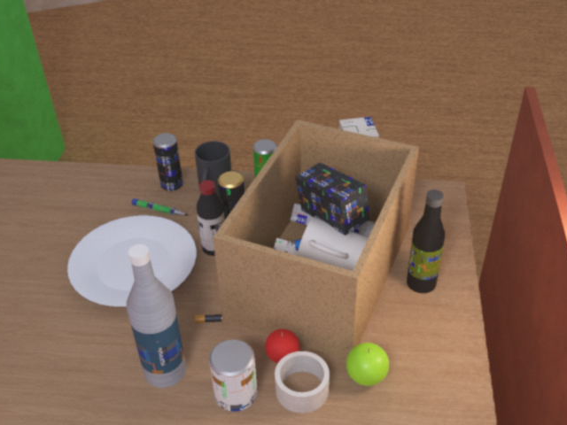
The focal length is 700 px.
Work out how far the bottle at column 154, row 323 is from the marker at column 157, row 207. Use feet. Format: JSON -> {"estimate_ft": 1.6}
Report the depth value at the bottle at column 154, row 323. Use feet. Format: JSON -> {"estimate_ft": 3.7}
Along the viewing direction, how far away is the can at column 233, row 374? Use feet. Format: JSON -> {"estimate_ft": 3.7}
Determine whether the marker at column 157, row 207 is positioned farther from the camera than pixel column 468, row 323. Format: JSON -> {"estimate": true}
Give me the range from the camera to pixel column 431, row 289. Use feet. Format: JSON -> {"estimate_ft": 4.6}
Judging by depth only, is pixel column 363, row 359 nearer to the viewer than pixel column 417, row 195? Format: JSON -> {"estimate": true}
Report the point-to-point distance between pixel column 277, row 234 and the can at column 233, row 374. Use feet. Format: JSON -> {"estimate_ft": 1.4}
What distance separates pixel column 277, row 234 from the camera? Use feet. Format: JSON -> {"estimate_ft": 4.9}
